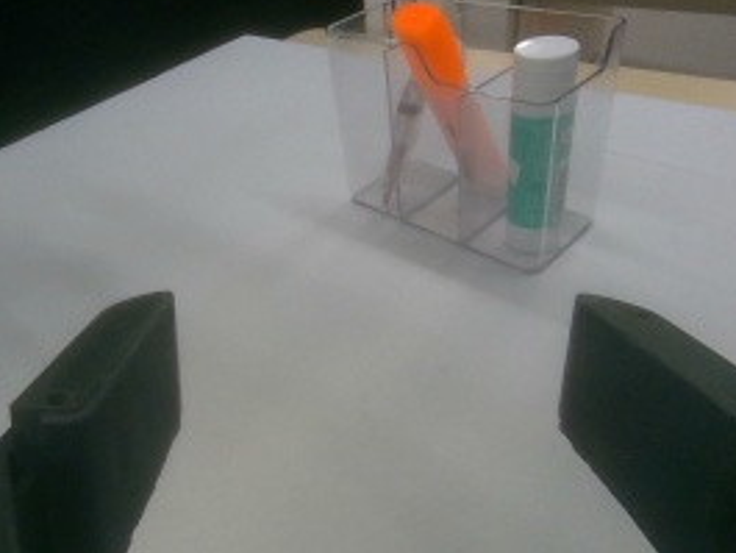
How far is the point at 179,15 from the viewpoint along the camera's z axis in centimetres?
124.3

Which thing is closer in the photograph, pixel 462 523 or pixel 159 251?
pixel 462 523

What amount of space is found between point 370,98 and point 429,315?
0.11 metres

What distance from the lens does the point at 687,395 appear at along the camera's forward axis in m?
0.07

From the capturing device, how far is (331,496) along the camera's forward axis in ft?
0.70

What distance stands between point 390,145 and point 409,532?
0.19 meters

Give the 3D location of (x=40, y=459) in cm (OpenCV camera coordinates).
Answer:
(-3.5, 2.0, 6.2)

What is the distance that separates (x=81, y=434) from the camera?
62 mm

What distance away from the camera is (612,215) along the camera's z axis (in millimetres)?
330

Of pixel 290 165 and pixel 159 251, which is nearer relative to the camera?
pixel 159 251

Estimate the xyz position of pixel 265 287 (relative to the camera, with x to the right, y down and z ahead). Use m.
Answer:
(-0.054, 0.006, 0.311)

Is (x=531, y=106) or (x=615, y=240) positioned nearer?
(x=531, y=106)

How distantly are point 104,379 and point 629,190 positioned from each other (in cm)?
33.4

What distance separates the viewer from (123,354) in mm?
74

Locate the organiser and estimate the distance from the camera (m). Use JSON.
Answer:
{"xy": [576, 134], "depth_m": 0.266}

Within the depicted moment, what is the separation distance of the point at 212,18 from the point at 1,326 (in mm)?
1167

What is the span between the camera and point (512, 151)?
268mm

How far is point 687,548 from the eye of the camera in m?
0.07
